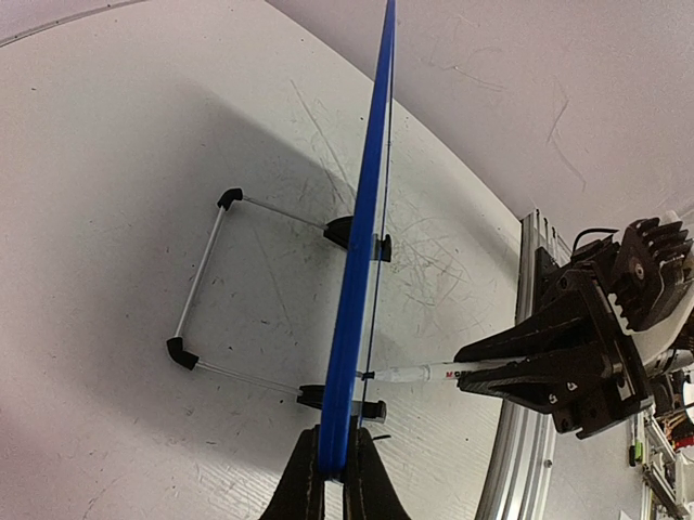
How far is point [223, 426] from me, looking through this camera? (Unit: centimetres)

22.4 cm.

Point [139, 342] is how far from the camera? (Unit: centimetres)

22.1 cm.

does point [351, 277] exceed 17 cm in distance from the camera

No.

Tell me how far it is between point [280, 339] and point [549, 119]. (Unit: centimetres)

56.0 cm.

